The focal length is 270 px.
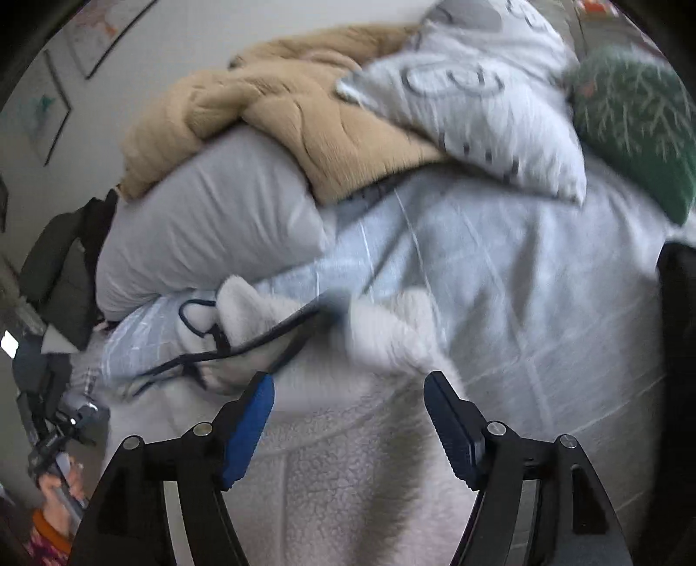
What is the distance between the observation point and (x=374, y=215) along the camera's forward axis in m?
0.378

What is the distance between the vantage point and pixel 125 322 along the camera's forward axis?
19.28 inches

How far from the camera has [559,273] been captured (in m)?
0.192

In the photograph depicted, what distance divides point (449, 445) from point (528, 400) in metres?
0.110

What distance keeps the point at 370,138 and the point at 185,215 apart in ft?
0.974

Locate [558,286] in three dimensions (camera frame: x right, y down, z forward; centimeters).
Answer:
(18.6, -1.2, 18.5)

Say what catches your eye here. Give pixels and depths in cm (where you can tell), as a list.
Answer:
- patterned grey pillow (474, 96): 23.3 cm
- green cushion (640, 126)

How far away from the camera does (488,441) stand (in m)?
0.068

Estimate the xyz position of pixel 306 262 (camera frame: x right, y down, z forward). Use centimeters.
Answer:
(-5.6, -4.9, 34.5)

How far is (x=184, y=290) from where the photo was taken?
44.4cm

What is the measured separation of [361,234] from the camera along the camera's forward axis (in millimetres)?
358

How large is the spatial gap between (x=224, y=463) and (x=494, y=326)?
211 mm

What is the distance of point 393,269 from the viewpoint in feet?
1.009

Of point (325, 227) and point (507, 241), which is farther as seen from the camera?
point (325, 227)

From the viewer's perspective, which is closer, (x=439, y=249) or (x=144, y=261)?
(x=439, y=249)

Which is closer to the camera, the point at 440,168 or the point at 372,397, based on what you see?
the point at 372,397

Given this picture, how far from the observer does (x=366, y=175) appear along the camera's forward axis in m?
0.285

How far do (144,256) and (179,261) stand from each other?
106 millimetres
